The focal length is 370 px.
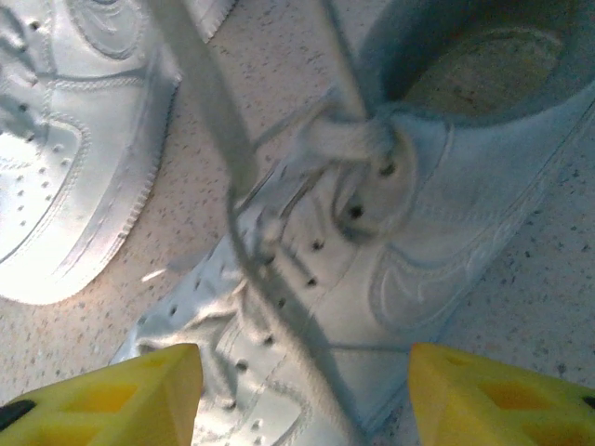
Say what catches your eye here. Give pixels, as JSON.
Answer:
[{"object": "white lace", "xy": [218, 139]}]

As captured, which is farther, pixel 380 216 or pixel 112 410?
pixel 380 216

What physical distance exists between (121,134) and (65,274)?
84 mm

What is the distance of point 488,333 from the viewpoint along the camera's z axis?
0.522 feet

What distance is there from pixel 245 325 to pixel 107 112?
0.15 meters

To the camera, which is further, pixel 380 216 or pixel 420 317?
pixel 420 317

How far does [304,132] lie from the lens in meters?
0.09

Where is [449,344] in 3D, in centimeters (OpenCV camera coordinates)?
(6.7, 5.3, 16.2)

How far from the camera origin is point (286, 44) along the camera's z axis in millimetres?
234

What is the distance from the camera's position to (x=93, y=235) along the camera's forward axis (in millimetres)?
202

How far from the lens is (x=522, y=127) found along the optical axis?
92mm

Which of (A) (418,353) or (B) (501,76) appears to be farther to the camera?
(B) (501,76)

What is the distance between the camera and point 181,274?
20.7 centimetres

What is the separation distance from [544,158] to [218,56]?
0.703ft

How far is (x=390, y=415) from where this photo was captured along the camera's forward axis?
160mm

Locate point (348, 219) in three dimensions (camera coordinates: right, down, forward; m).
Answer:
(0.013, -0.002, 0.094)

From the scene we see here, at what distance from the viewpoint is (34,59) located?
0.559 feet

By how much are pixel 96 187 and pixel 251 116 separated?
97 mm
